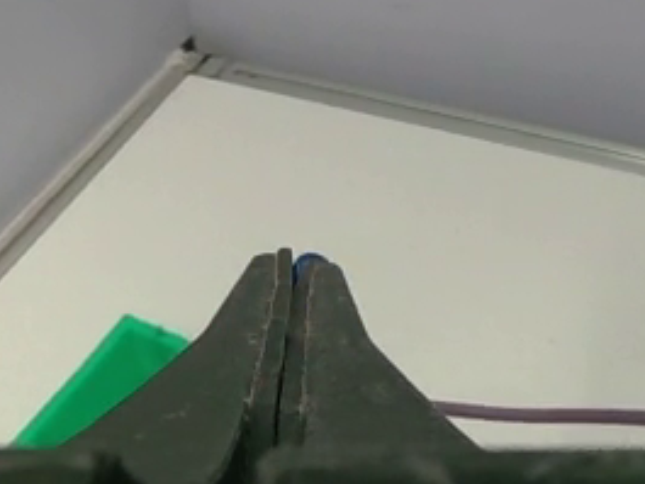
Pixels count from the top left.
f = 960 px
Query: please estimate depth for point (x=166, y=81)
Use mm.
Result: 1004 mm
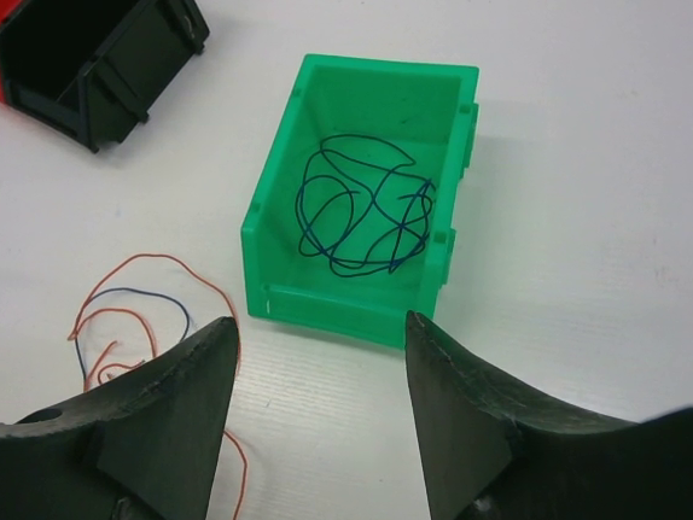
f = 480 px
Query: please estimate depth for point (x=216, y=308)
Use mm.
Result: 356 mm
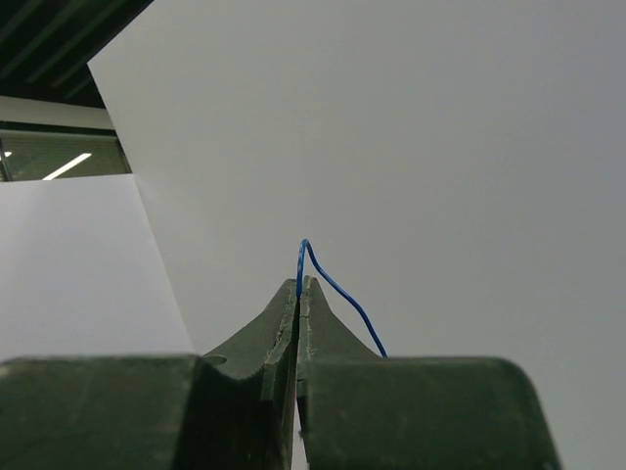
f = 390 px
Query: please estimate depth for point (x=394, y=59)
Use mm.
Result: 562 mm
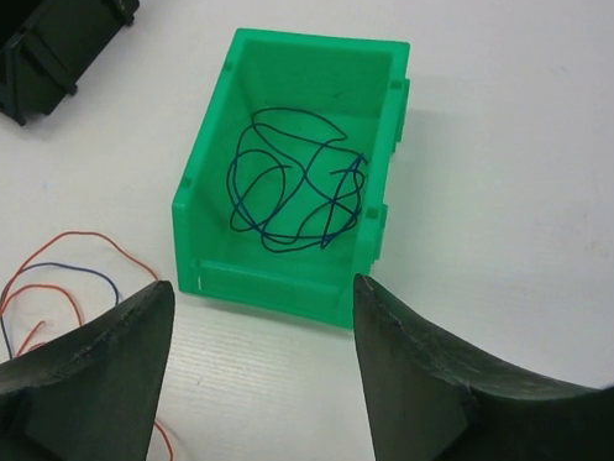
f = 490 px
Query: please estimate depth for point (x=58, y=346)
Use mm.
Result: 90 mm
